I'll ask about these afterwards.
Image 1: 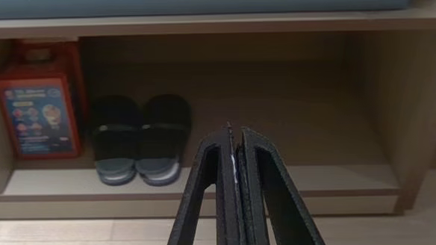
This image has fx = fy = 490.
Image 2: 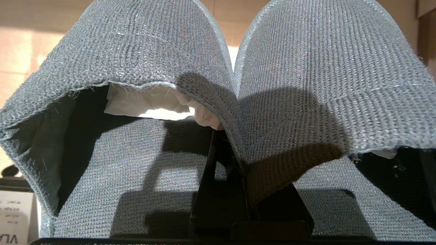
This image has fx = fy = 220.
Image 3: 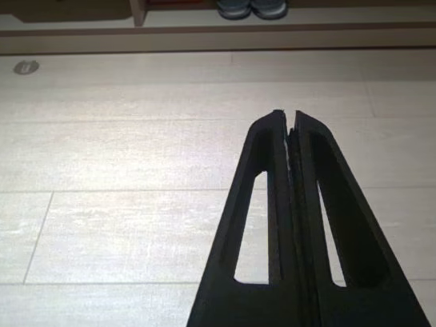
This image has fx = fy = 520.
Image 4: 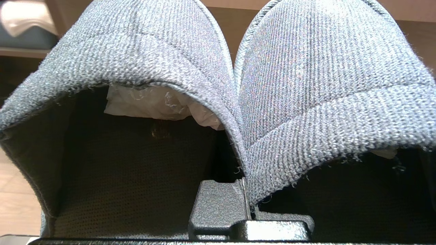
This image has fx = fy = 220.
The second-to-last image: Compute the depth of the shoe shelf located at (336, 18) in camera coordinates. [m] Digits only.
1.237
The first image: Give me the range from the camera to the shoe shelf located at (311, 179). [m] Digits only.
0.976
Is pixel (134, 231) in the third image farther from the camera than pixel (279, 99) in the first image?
no
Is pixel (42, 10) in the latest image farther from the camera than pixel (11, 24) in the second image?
yes
